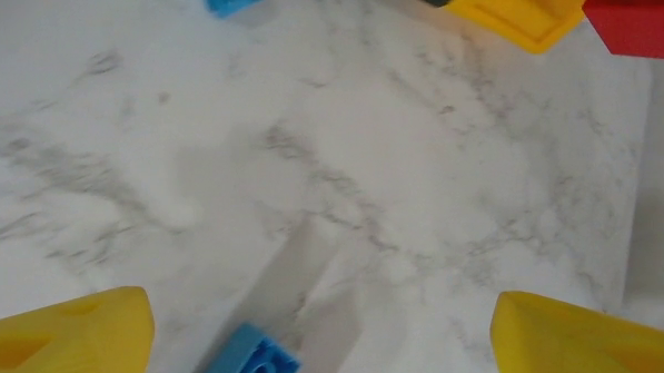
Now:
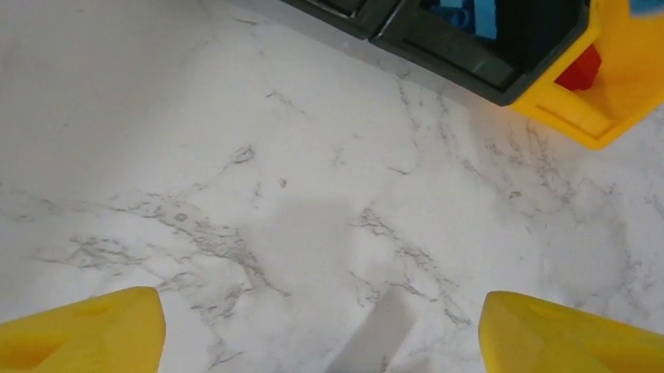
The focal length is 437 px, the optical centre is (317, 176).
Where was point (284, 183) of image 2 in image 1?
[163, 98]
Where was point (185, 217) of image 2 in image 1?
[25, 144]
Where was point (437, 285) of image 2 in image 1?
[361, 211]
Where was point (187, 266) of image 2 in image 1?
[36, 206]
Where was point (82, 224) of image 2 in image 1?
out of view
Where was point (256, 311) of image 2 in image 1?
[138, 253]
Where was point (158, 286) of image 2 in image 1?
out of view
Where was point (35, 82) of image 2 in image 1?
out of view
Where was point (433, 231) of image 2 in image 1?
[355, 151]
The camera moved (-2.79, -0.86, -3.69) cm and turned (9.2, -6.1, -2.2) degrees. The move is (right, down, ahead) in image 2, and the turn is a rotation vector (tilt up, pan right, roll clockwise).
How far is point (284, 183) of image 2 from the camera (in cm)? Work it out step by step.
Match in image 1: (163, 98)
Lens distortion: small
Corrected for the turn = (163, 98) rotated by (-9.2, 6.1, 2.2) degrees = (217, 166)
Shift in x = 217 - 284 = -67 px
Pixels from centre = 217 - 317 = -100 px
Depth = (focal length * move right - pixels from centre * move ahead) / shift = (437 * (-2.79) - (-100) * (-3.69)) / (-67) = (-1219.23 - 369) / (-67) = -1588.23 / (-67) = 23.7 cm
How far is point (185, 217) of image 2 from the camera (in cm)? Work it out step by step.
Match in image 1: (25, 144)
Lens distortion: small
Corrected for the turn = (25, 144) rotated by (-9.2, 6.1, 2.2) degrees = (88, 205)
Shift in x = 88 - 185 = -97 px
Pixels from centre = 88 - 317 = -229 px
Depth = (focal length * move right - pixels from centre * move ahead) / shift = (437 * (-2.79) - (-229) * (-3.69)) / (-97) = (-1219.23 - 845.01) / (-97) = -2064.24 / (-97) = 21.3 cm
